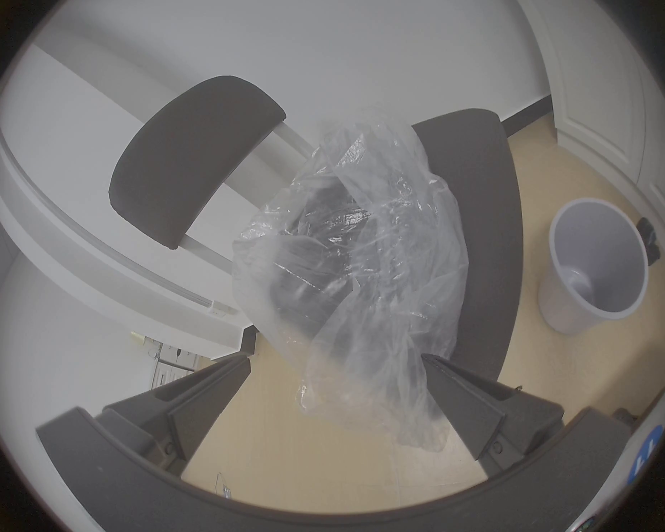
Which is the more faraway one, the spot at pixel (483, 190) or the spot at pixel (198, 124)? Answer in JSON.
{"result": "spot at pixel (198, 124)"}
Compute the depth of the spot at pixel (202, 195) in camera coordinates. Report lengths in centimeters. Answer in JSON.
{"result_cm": 27.9}
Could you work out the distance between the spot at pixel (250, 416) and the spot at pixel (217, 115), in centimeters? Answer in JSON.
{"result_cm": 123.8}
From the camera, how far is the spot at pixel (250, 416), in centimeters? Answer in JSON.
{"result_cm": 77.6}
